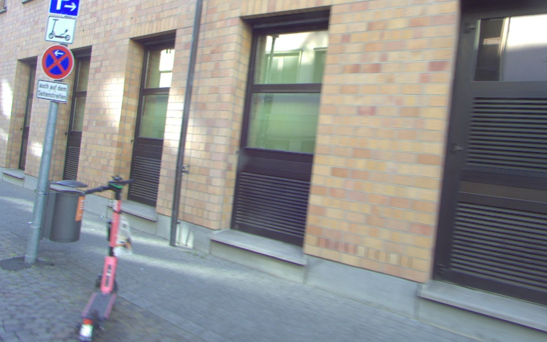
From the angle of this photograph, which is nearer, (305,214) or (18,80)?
(305,214)

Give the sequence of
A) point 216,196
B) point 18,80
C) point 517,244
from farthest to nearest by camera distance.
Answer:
1. point 18,80
2. point 216,196
3. point 517,244

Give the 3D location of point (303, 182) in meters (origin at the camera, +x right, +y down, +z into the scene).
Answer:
(0.42, 0.16, 5.15)

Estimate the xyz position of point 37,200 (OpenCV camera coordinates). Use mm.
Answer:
(-5332, 650, 8275)

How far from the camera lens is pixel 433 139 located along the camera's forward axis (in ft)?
13.0

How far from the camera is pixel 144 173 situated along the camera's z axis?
727cm

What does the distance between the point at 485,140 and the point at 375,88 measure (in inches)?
53.5

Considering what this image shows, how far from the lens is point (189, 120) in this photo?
5.94 m

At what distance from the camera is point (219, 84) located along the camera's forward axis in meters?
5.61

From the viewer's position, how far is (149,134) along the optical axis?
7.72 metres

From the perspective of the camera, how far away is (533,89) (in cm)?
379

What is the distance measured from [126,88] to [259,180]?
3.66m

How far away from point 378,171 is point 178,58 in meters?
3.97

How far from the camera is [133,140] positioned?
754cm

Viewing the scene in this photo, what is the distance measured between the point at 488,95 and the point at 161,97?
19.1ft

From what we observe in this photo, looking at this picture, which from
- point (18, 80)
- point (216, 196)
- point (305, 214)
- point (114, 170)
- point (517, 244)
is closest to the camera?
point (517, 244)

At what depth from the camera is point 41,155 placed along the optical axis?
9.42m

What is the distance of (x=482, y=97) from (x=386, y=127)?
1.09 m

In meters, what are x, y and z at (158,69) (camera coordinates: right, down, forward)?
(-2.47, -2.10, 7.74)

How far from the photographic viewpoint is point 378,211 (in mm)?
4234

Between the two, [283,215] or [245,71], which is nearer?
[283,215]

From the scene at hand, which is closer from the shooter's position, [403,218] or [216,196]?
[403,218]

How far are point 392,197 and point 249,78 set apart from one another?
2894mm
